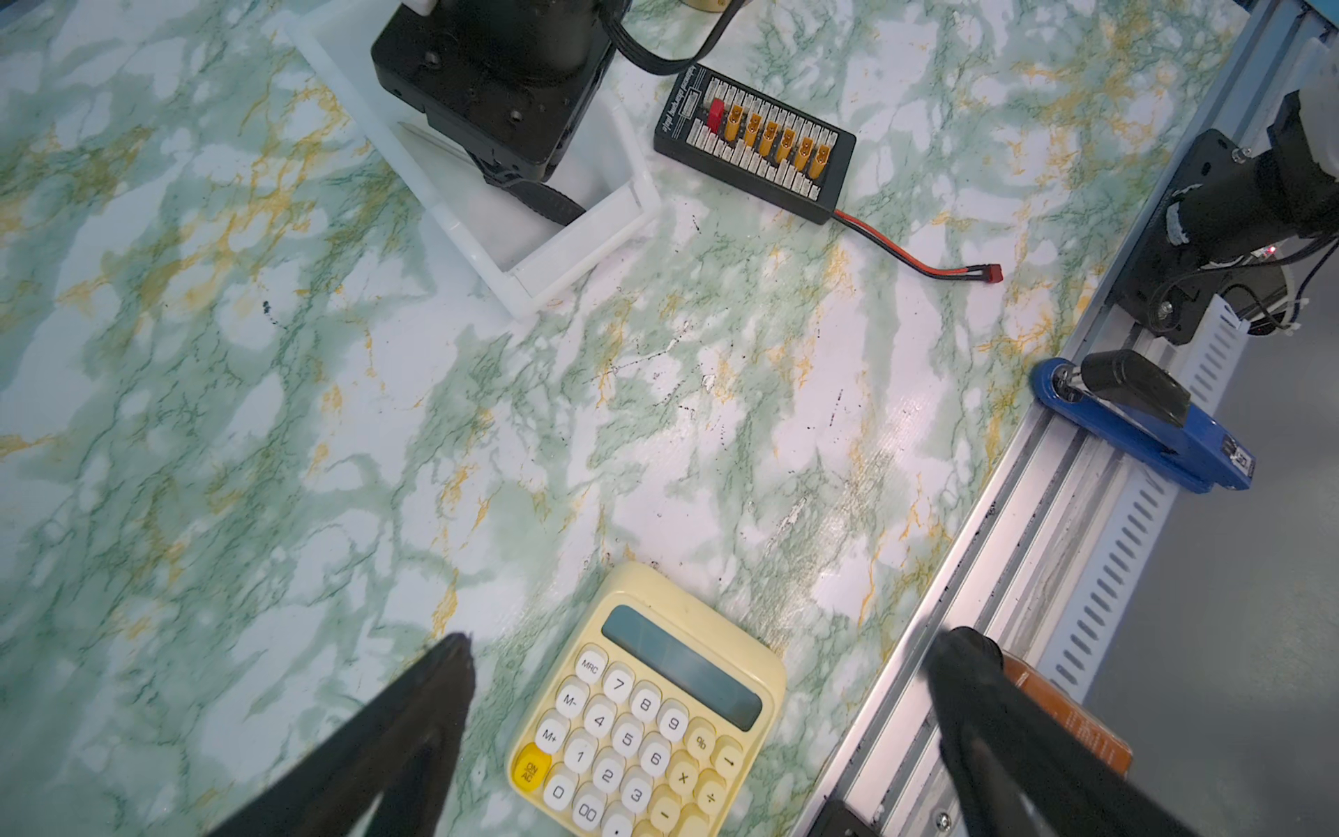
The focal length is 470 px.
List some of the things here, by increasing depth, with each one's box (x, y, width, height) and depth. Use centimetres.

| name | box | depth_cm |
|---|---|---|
| yellow calculator | [508, 562, 277, 275] | 26.5 |
| white plastic tray | [287, 0, 373, 317] | 30.8 |
| black charging board | [653, 64, 203, 160] | 35.4 |

